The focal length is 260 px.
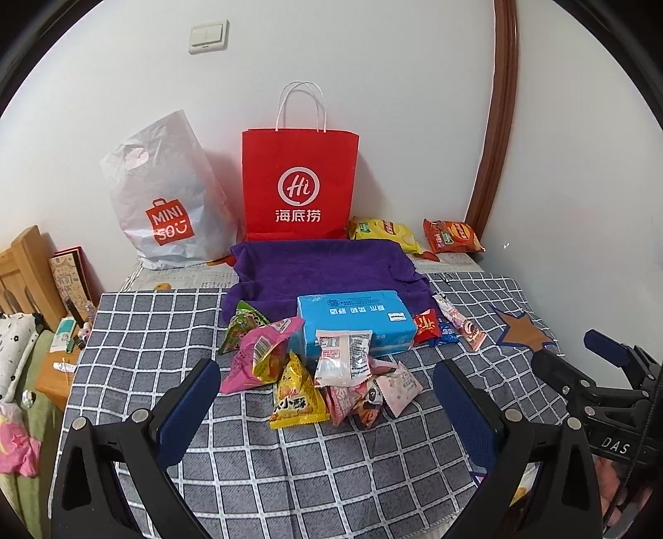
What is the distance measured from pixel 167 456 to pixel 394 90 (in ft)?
2.342

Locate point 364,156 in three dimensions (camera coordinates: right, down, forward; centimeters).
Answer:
(9.6, -33.0, 57.8)

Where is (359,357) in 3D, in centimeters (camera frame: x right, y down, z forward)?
(3.6, 7.6, 27.2)

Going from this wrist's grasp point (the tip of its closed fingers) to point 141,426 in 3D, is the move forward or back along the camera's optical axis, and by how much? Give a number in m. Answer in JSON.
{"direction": "back", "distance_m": 0.075}

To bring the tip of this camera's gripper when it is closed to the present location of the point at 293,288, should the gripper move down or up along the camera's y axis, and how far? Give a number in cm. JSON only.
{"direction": "up", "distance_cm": 3.3}

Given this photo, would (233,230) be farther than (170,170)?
Yes

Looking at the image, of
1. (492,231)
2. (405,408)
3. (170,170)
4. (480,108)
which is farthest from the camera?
(492,231)

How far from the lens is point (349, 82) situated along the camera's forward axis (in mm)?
447

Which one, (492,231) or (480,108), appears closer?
(480,108)

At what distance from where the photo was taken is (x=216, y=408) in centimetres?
26.3

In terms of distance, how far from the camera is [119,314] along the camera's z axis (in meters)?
0.341

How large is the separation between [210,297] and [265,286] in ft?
0.337

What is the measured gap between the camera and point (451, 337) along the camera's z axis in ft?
1.241

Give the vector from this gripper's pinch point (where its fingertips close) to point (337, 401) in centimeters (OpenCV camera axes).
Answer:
(1.2, 8.6, 12.3)

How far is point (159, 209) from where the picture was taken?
1.325ft

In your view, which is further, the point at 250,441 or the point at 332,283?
the point at 332,283

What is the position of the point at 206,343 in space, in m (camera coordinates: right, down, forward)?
(-0.175, 0.081, 0.339)

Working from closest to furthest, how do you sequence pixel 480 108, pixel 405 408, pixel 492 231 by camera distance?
pixel 405 408 < pixel 480 108 < pixel 492 231

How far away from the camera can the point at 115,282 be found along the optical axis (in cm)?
61.3

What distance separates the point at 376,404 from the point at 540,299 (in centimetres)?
59.0

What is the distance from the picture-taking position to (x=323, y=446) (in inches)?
9.39

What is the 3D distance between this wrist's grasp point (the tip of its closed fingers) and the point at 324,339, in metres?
0.164

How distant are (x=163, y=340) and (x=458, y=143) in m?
0.855

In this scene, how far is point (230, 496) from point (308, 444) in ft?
0.351

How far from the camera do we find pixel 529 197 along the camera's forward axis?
51.2 centimetres

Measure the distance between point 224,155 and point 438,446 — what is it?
0.669 metres

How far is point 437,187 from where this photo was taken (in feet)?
2.194
